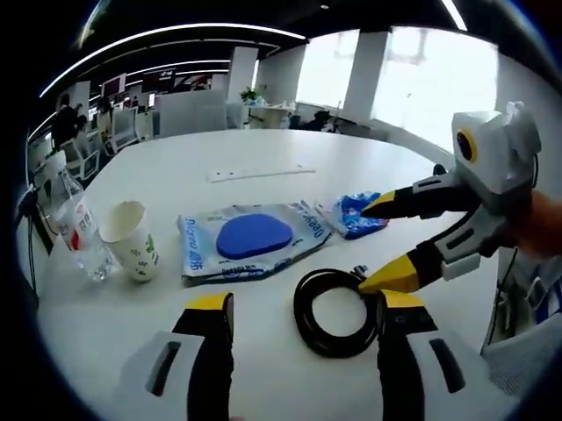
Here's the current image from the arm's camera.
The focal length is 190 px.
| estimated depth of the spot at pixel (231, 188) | 373 millimeters |
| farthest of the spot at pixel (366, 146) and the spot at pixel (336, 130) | The spot at pixel (336, 130) |
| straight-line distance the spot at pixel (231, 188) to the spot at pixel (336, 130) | 2737 millimeters |
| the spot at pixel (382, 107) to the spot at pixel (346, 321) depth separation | 2002 millimeters |
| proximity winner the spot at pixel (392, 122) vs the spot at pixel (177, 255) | The spot at pixel (177, 255) |
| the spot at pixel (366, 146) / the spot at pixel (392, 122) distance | 1665 millimeters |
